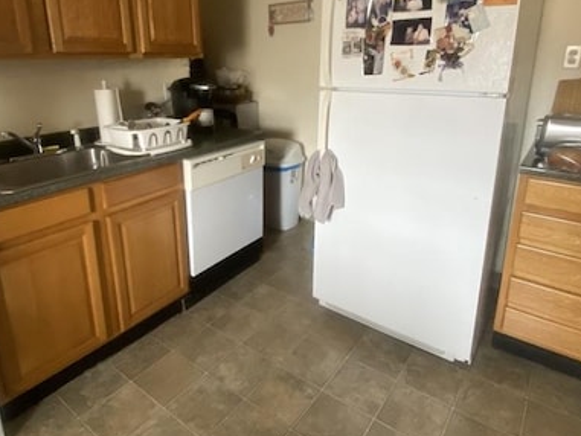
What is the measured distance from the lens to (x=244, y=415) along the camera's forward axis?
5.49 ft

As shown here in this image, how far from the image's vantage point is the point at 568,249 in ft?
5.53

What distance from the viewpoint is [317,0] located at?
8.99 ft

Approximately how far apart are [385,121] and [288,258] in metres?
1.37

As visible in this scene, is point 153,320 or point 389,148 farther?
point 153,320

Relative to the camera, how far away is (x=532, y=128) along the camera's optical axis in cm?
214

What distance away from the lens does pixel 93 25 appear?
1.72 meters

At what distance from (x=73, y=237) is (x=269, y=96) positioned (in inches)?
82.7

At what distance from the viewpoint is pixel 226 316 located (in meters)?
2.22

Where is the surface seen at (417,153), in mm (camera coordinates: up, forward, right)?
(283, 1643, 519)

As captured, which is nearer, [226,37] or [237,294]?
[237,294]

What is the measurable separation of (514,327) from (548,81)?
1237 mm

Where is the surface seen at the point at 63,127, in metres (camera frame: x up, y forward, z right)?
(0.50, 2.03, -1.23)

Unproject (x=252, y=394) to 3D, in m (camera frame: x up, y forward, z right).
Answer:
(-0.71, 1.77, -0.17)

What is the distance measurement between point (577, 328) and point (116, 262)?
1.99 meters

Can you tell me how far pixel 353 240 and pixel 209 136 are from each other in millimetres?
1011

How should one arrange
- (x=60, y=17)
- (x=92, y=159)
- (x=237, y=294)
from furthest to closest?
(x=237, y=294)
(x=92, y=159)
(x=60, y=17)

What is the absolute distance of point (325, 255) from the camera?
211 centimetres

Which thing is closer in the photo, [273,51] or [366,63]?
[366,63]

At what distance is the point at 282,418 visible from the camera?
1669 millimetres

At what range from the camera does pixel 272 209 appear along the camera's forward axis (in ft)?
10.3

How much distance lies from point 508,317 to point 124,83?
7.81 ft

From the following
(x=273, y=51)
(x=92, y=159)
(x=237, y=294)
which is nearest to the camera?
(x=92, y=159)
